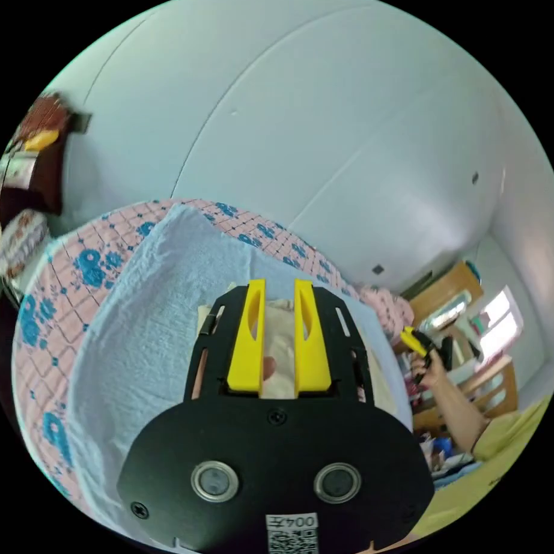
camera to point (143, 336) distance pls
=> ~0.233 meters
What's the distance from my viewpoint to point (390, 305)?
=> ~1.497 meters
dist point (143, 336) to point (390, 305)?
=> ~1.897 meters
